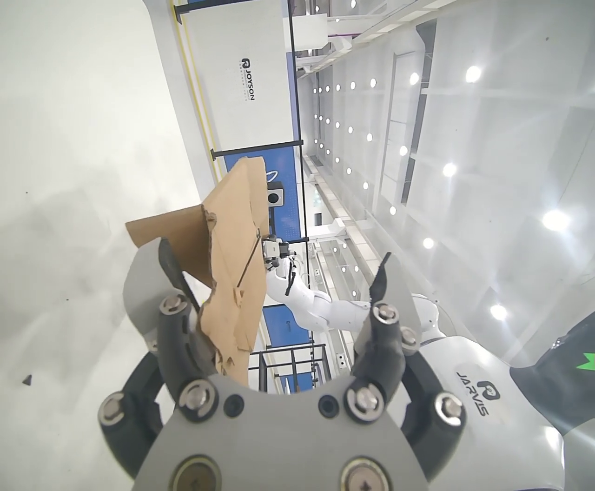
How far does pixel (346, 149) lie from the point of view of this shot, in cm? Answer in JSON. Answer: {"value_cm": 702.2}
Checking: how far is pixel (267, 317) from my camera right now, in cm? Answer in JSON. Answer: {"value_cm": 455.3}
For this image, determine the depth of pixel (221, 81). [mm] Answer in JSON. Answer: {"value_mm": 2391}
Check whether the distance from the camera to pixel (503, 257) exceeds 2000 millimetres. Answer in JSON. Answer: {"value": true}
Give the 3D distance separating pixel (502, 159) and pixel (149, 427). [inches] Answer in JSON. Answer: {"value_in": 189.3}
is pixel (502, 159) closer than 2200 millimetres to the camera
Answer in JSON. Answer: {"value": false}
